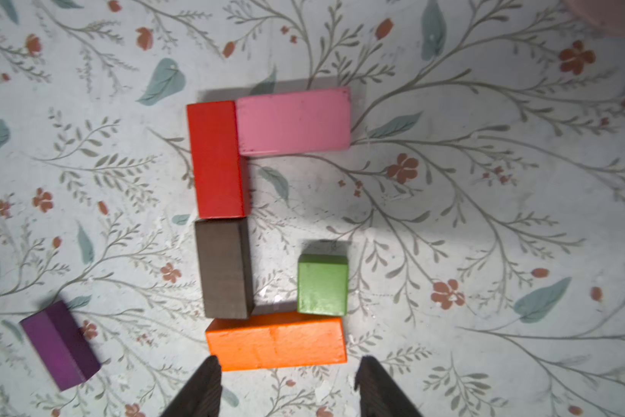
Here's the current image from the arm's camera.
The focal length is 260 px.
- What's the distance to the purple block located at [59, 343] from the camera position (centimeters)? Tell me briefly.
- Approximately 19.0 centimeters.
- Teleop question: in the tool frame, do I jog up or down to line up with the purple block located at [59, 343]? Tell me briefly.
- It's down.
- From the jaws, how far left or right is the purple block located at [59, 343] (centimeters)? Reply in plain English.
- For the purple block located at [59, 343]: 17.4 centimeters to the left.
